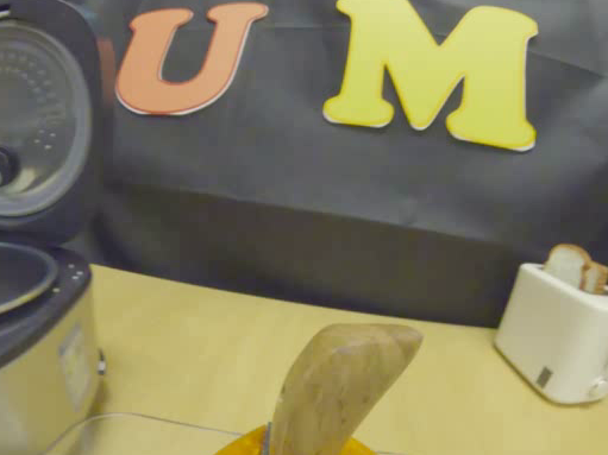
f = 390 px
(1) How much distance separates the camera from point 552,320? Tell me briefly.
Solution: Point 552,320 appears at a camera distance of 0.44 metres.
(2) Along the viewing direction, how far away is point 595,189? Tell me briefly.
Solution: Seen from the camera, point 595,189 lies at a depth of 0.54 metres.
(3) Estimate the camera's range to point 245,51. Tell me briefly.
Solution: Looking through the camera, point 245,51 is about 0.73 metres away.
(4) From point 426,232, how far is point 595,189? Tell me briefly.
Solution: A string stretched from point 426,232 to point 595,189 would measure 0.33 metres.
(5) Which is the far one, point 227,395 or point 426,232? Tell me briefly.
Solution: As for point 227,395 and point 426,232, the farther away is point 426,232.
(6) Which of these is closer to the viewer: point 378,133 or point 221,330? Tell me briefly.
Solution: Comparing point 378,133 and point 221,330, the smaller distance from the camera belongs to point 221,330.
